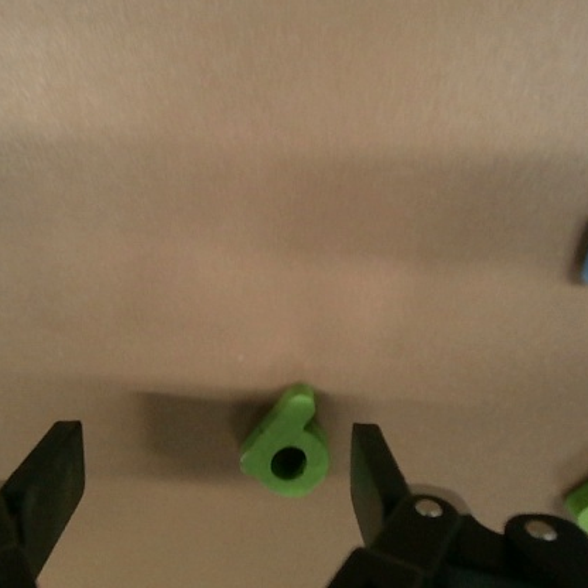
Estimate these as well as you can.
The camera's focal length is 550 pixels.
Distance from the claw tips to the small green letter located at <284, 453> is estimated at 0.9 inches.
